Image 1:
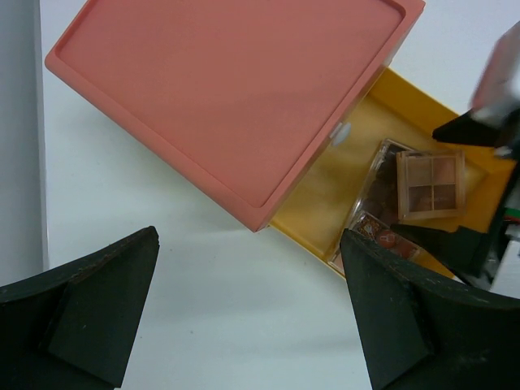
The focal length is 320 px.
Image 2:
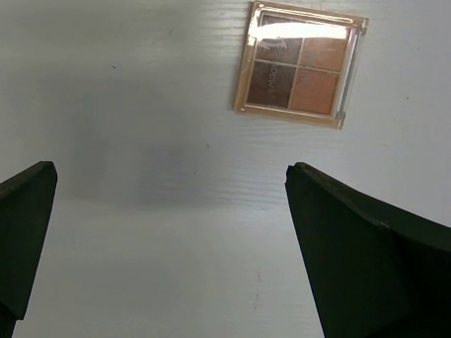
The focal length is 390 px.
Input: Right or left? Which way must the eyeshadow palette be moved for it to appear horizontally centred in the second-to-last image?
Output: left
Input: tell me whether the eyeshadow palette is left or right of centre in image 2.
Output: right
